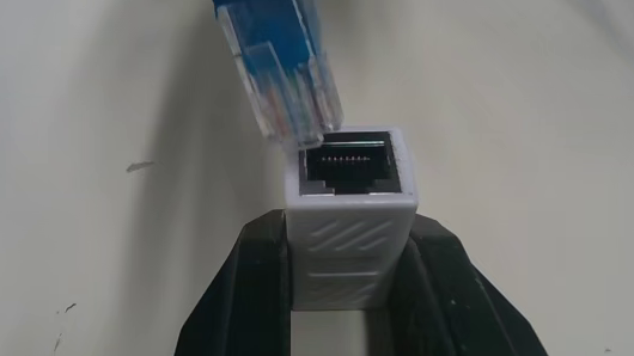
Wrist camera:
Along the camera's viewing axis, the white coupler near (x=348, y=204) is 2.9 in out.
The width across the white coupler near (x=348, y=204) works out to 0.8 in.
